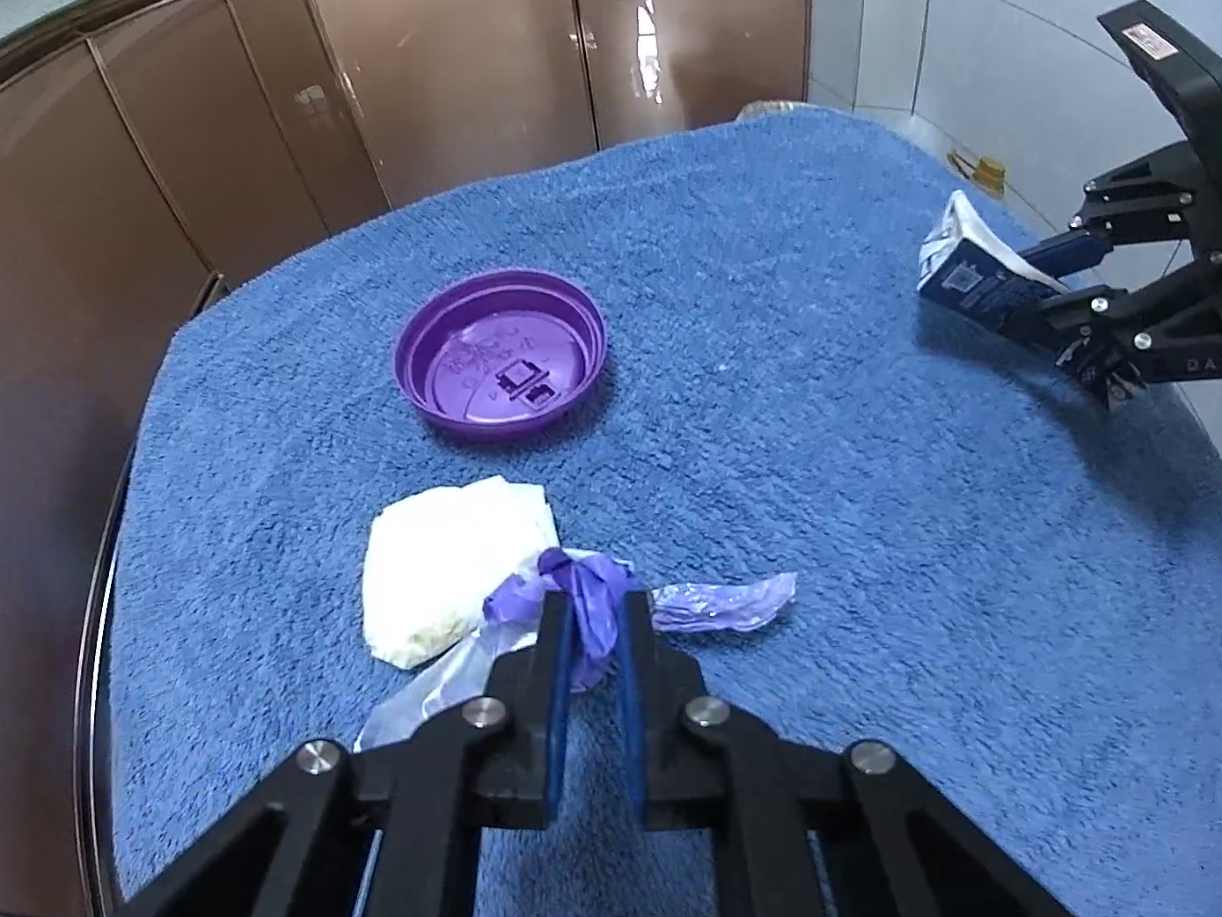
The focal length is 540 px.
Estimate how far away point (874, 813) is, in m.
0.052
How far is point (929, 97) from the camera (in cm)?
67.2
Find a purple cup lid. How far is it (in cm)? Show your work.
Location: (503, 350)
Edges: (417, 408), (588, 298)
Span in pixels = sqrt((588 - 417)**2 + (408 - 298)**2) = 203 px
Actual span ~ 8.4 cm
Depth = focal length * actual span / span in pixels = 540 * 8.4 / 203 = 22.3 cm
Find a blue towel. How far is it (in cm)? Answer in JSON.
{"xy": [1041, 593], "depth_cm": 14.6}
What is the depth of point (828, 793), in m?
0.062
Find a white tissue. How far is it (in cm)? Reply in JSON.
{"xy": [444, 549], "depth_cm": 17.1}
